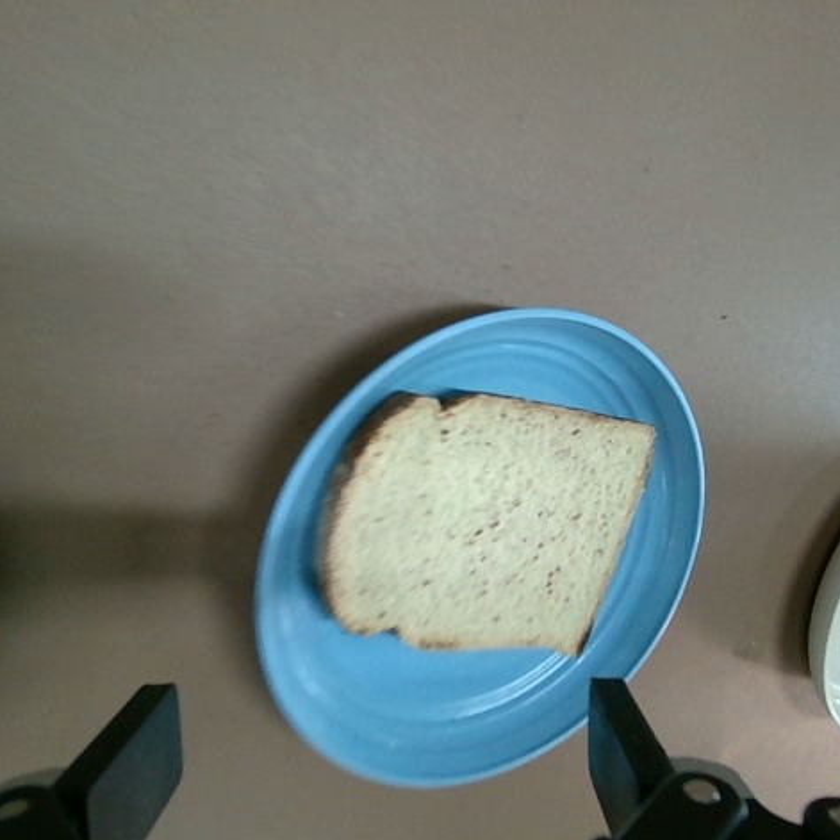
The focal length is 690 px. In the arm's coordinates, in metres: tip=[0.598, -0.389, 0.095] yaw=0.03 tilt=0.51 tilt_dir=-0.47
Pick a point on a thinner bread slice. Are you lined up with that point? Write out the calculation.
Thinner bread slice: at (480, 518)
Going straight down, the gripper lands at: (293, 549)
Error right in the picture ≈ 0.074 m
Error up in the picture ≈ -0.005 m, ignoring height (the point only appears above the landing spot because of the viewpoint)
Picture right, in the arm's axes = (cos(yaw), sin(yaw)) = (cos(0.03), sin(0.03)) = (1.000, 0.030)
Picture up, in the arm's axes = (-sin(yaw), cos(yaw)) = (-0.030, 1.000)
Move = error right × picture right + error up × picture up = 0.074 × (1.000, 0.030) + (-0.005) × (-0.030, 1.000) = (0.074, -0.003) m
Goal = tip + move = (0.598, -0.389) + (0.074, -0.003) = (0.672, -0.392) m
Length of the move = √(0.074² + (-0.003)²) = 0.074 m
Lined up (within 0.02 m)? 0.074 ≥ 0.02, so no
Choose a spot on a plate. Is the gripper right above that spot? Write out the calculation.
Plate: at (400, 714)
Going straight down, the gripper lands at: (293, 549)
Error right in the picture ≈ 0.038 m
Error up in the picture ≈ -0.087 m
Picture right, in the arm's axes = (cos(yaw), sin(yaw)) = (cos(0.03), sin(0.03)) = (1.000, 0.030)
Picture up, in the arm's axes = (-sin(yaw), cos(yaw)) = (-0.030, 1.000)
Move = error right × picture right + error up × picture up = 0.038 × (1.000, 0.030) + (-0.087) × (-0.030, 1.000) = (0.041, -0.086) m
Goal = tip + move = (0.598, -0.389) + (0.041, -0.086) = (0.639, -0.475) m
Length of the move = √(0.041² + (-0.086)²) = 0.095 m
Lined up (within 0.02 m)? 0.095 ≥ 0.02, so no
